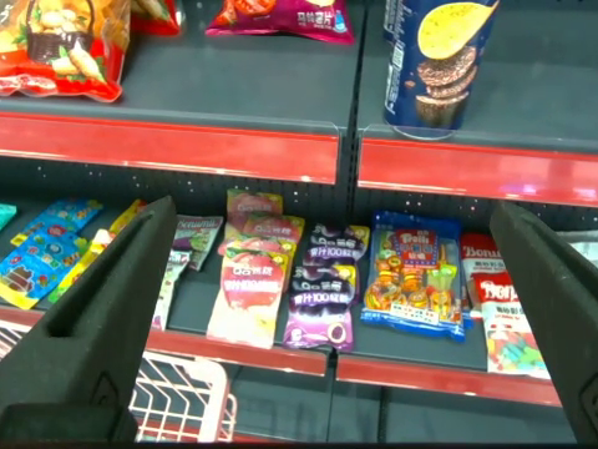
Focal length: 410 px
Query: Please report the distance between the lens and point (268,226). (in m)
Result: 0.753 metres
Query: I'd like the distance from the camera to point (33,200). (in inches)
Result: 35.7 inches
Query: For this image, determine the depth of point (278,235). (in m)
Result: 0.738 metres
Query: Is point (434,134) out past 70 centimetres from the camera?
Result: no
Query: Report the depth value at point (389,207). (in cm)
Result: 77.2 centimetres
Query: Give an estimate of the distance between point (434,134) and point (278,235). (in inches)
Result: 17.7 inches
